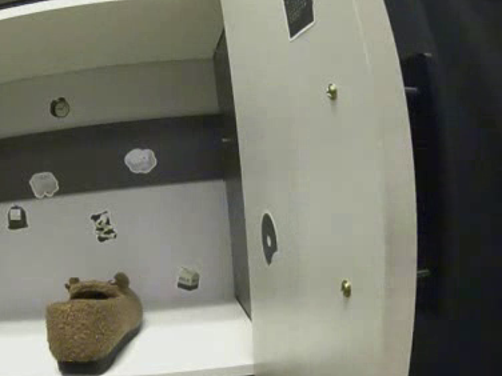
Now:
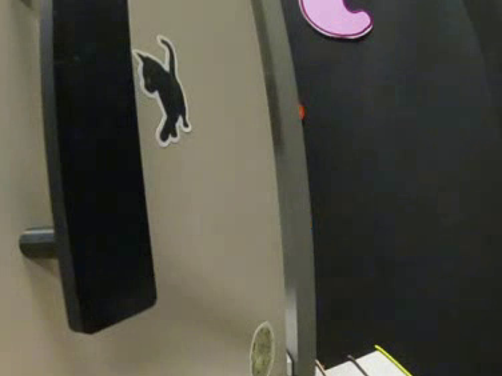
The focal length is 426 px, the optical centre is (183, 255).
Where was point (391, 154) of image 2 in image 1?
hidden
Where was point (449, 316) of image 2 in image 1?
hidden
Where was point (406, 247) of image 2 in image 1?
hidden
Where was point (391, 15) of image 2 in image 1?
hidden
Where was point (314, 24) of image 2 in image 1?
hidden
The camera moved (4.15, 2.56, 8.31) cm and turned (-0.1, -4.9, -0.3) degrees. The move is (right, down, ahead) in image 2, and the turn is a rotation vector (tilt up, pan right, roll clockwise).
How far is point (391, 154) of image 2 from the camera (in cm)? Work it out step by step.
In image 1: hidden, so can't triangulate
Depth ≈ 74.9 cm
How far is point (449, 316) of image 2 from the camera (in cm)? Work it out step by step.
In image 1: hidden, so can't triangulate
Depth ≈ 76.3 cm
